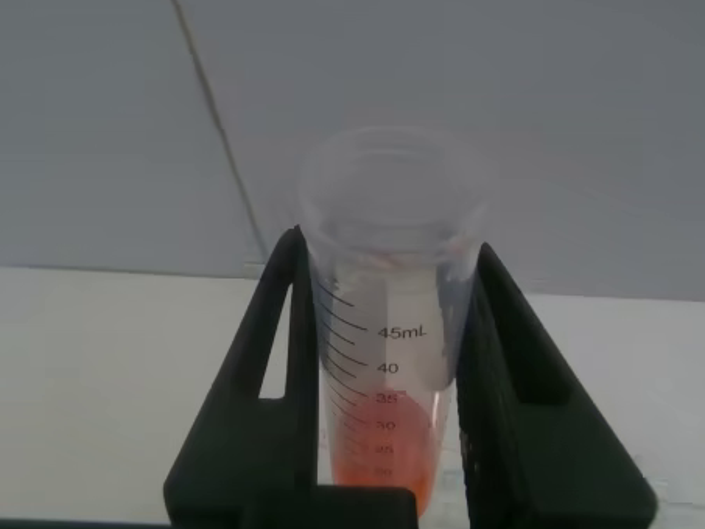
Q1. What's the depth to pixel x=61, y=495? A rough figure will do.
A1. ~324 millimetres

Q2. Given pixel x=526, y=514 and pixel x=336, y=294, return the one closer to the camera.
A2. pixel x=526, y=514

Q3. Estimate depth: pixel x=126, y=61. A rough figure will do.
A3. ~317 millimetres

Q4. What distance is pixel x=41, y=500 from the camera at? A rough figure will do.
A4. ~323 millimetres

Q5. For this image, determine the depth of pixel x=587, y=259. A rough figure will do.
A5. ~354 millimetres

Q6. From where this photo was taken, how far away is pixel x=690, y=293? A rough figure will do.
A6. ~358 millimetres

Q7. If you measured straight from pixel x=336, y=294 to pixel x=690, y=293 with a ruler, what would you get? A rough figure will do.
A7. ~348 millimetres

